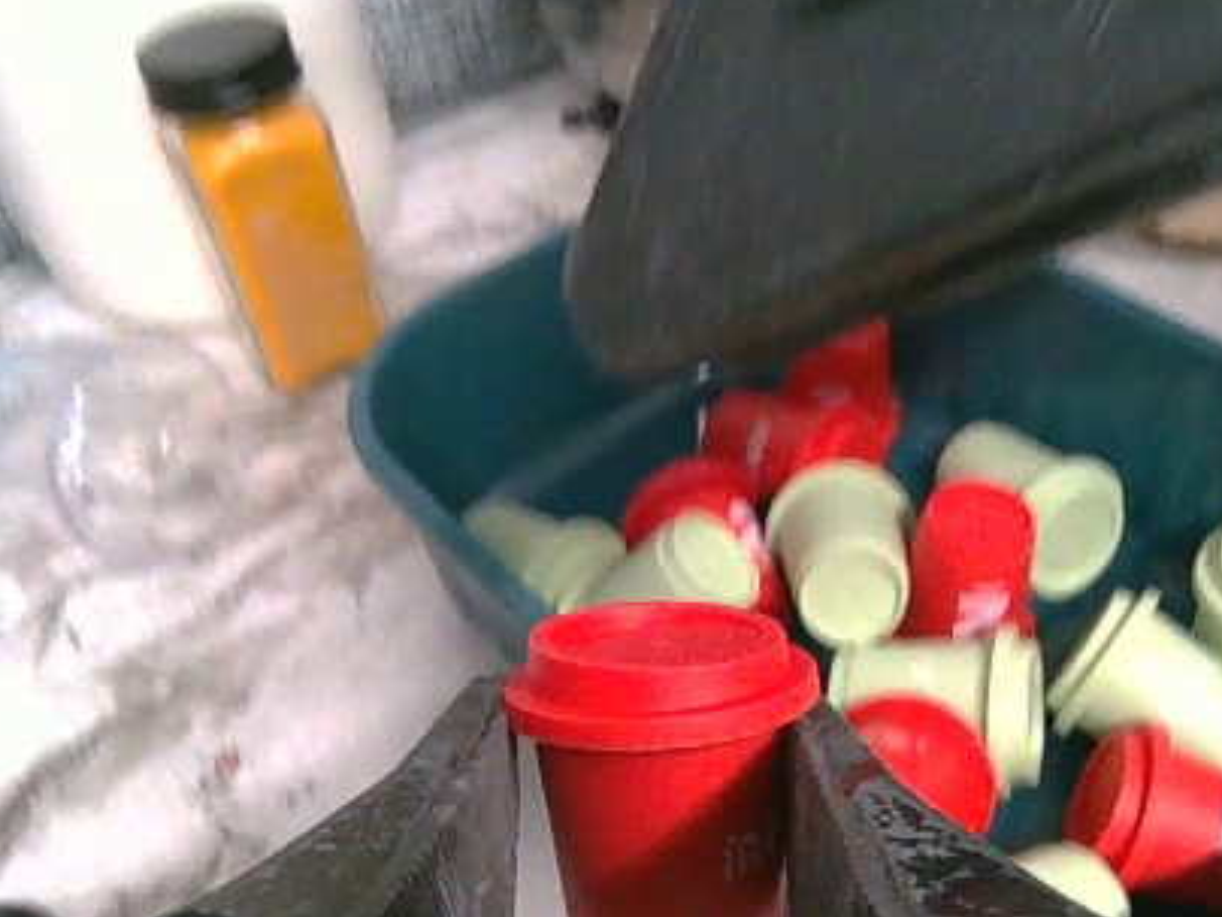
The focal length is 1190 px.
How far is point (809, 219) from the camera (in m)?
0.107
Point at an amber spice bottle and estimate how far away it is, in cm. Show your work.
Position in the image: (264, 189)
Edge pixels: (203, 220), (339, 162)
Apparent size = √((339 − 203)² + (220 − 162)²) = 148 px
True size ≈ 4.2 cm
Distance = focal length × true size / apparent size = 1190 × 4.2 / 148 = 33.8 cm
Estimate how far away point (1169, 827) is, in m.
0.225
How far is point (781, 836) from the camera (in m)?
0.140
